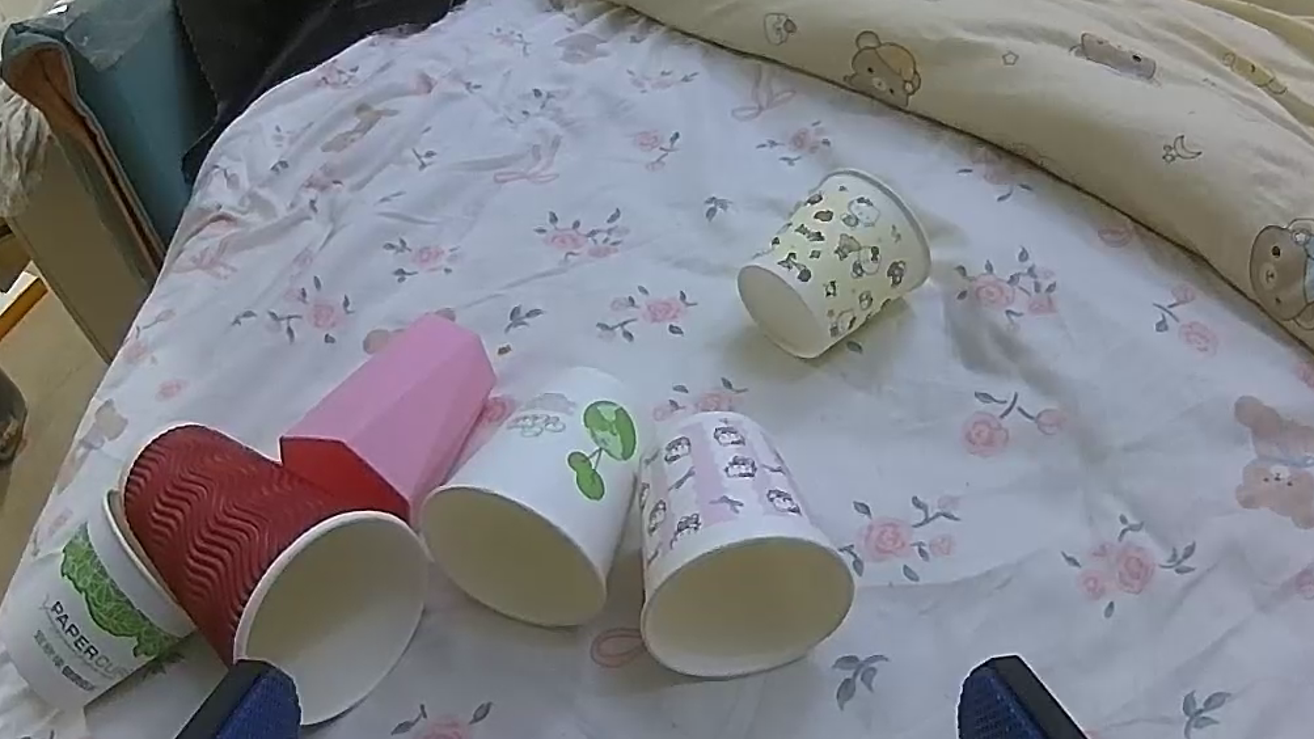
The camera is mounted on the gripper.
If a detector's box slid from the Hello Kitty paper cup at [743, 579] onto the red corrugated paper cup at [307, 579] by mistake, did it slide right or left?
left
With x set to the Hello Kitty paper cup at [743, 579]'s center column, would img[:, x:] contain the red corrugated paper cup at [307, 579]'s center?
no
